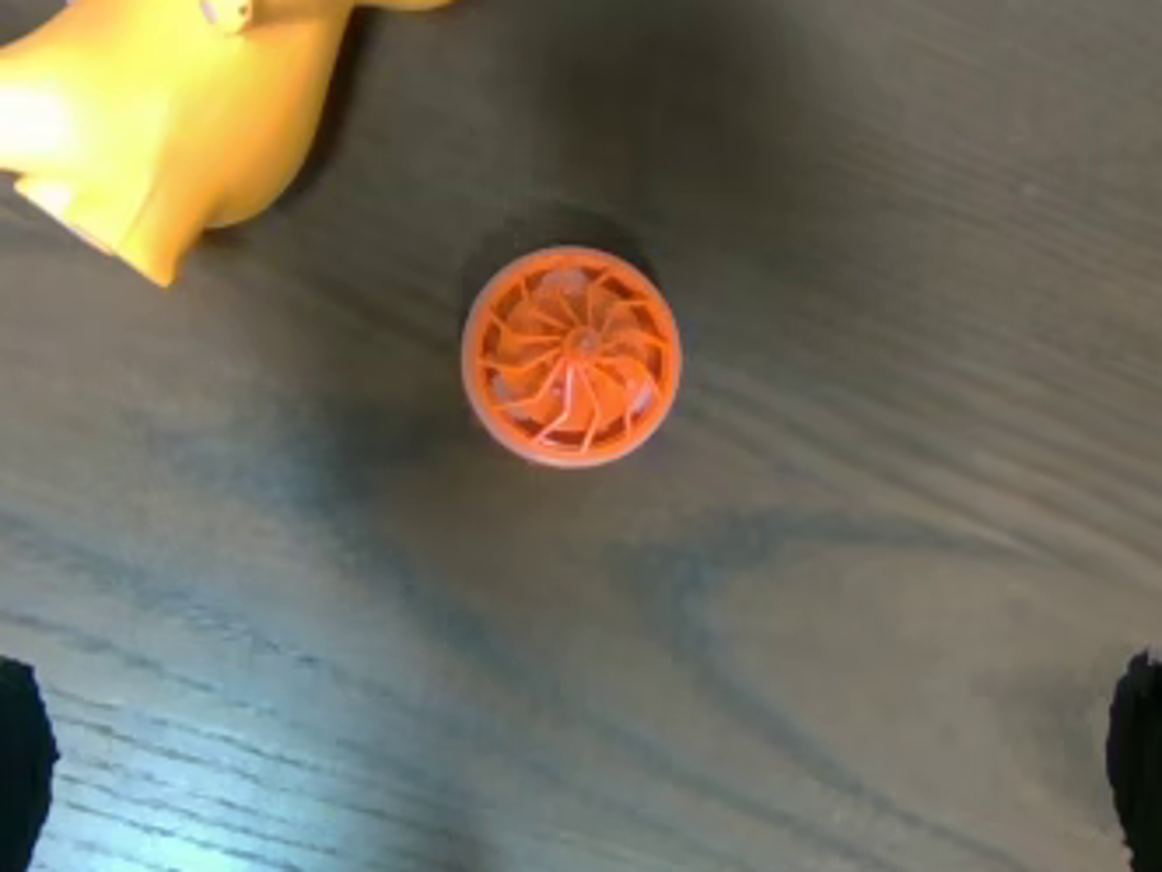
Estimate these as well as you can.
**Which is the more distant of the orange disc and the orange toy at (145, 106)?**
orange disc

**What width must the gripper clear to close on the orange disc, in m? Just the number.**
0.051

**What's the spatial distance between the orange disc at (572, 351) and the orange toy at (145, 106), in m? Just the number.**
0.104

